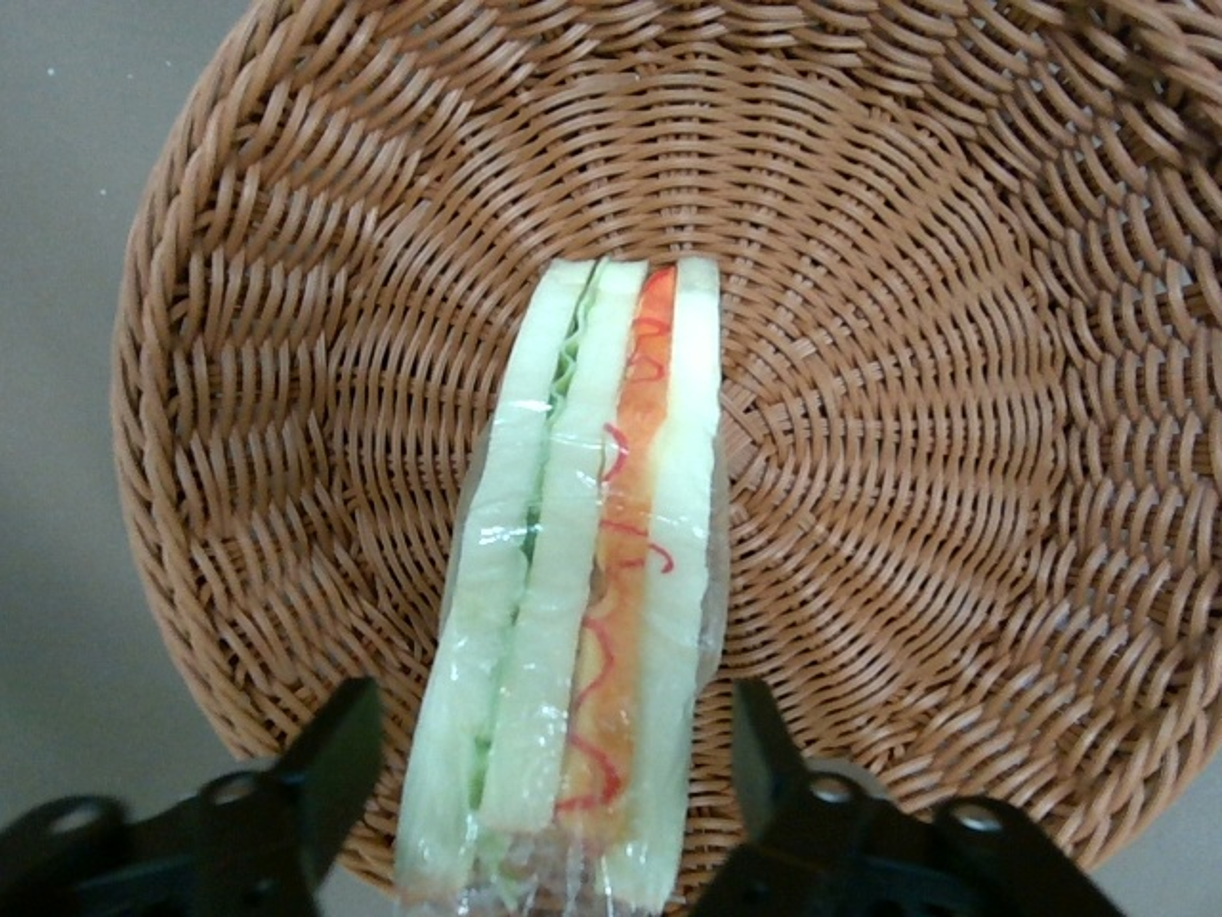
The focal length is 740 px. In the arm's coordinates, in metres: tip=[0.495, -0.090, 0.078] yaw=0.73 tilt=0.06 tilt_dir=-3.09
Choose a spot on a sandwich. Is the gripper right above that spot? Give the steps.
Sandwich: pixel (581, 593)
Spot straight below the gripper: (561, 705)
Error right in the image: about 0.007 m
Error up in the image: about 0.032 m
Image right, in the arm's axes = (cos(yaw), sin(yaw)) = (cos(0.73), sin(0.73)) = (0.745, 0.667)
Image up, in the arm's axes = (-sin(yaw), cos(yaw)) = (-0.667, 0.745)
Move = error right * image right + error up * image up = 0.007 * (0.745, 0.667) + 0.032 * (-0.667, 0.745) = (-0.016, 0.029) m
Goal = tip + move = (0.495, -0.090) + (-0.016, 0.029) = (0.479, -0.061) m
Distance to move = sqrt((-0.016)^2 + 0.029^2) = 0.033 m
Lined up (within 0.02 m)? 0.033 >= 0.02, so no
